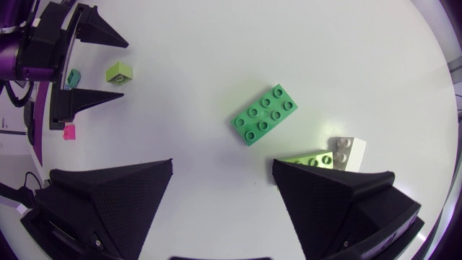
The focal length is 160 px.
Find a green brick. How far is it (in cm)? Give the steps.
Location: (271, 108)
Endpoints: (239, 134), (288, 95)
Apparent size = √((288 − 239)² + (134 − 95)²) = 63 px
Actual size ≈ 6.3 cm
Distance = focal length × actual size ÷ apparent size = 160 × 6.3 ÷ 63 = 16.0 cm
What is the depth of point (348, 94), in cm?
15.5
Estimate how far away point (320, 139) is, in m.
0.16
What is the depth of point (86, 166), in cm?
22.7
